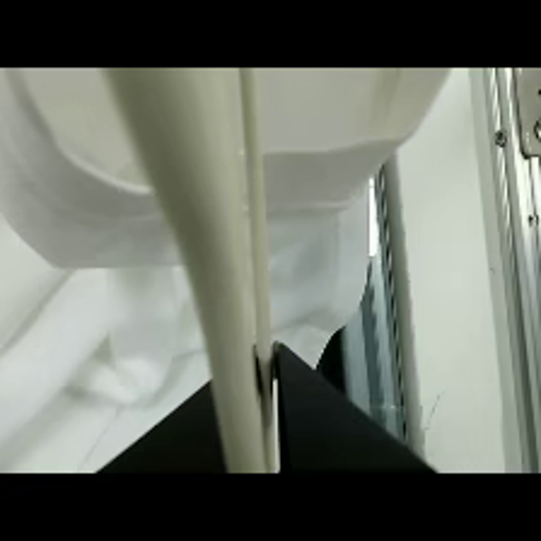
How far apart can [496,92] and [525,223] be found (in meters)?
0.08

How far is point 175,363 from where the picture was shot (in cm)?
28.6

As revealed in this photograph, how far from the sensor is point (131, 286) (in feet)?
0.84

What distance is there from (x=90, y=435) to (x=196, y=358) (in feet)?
0.20

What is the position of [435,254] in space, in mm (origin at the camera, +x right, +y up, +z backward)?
(109, 15, -345)

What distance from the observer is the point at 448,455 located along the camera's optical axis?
0.34m

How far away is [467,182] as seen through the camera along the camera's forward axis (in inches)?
13.94

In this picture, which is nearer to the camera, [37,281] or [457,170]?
[37,281]

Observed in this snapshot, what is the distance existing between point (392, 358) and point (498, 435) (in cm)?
8.7

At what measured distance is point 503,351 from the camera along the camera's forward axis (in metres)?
0.36

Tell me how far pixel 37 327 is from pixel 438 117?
0.839 ft

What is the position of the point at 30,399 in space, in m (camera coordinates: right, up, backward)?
(-0.094, -0.051, -0.244)

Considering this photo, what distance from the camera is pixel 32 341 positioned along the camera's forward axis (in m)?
0.25

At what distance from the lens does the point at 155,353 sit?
0.893ft

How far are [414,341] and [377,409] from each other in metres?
0.04

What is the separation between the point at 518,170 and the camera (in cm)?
35.5

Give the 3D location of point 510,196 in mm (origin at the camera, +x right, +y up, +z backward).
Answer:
(159, 51, -358)

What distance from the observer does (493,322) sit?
358mm

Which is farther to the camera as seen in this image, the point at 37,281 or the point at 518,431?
the point at 518,431

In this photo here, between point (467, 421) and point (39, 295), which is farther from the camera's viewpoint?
point (467, 421)

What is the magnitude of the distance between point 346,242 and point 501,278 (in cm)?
11.4
